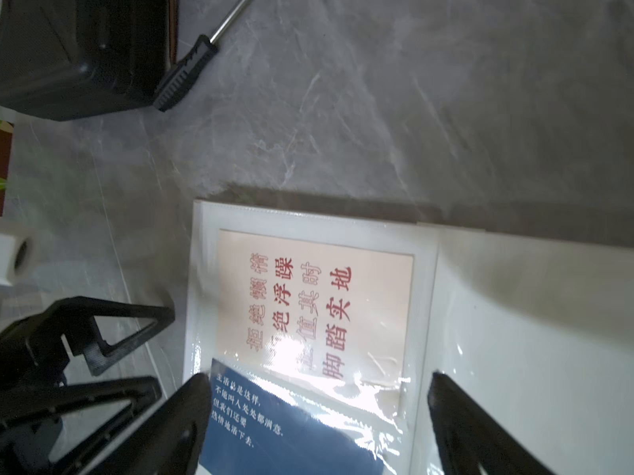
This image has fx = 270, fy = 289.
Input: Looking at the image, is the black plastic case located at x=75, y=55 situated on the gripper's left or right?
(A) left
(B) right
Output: A
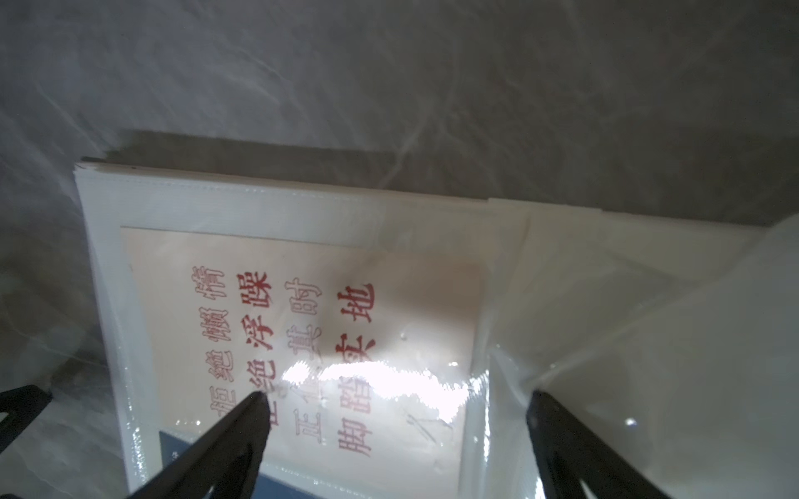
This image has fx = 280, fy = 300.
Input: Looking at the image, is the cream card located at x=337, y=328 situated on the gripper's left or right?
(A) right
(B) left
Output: B
